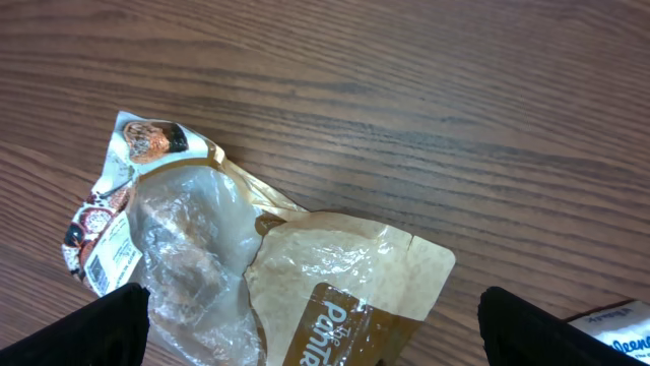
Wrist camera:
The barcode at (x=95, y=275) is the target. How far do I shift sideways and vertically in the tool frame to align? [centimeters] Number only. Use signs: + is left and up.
(14.0, -6.5)

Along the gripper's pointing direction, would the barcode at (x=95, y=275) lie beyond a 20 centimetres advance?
no

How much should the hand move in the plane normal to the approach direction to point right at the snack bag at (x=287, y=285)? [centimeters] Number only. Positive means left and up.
(2.0, -6.1)

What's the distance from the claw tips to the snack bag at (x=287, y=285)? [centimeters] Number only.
9.8

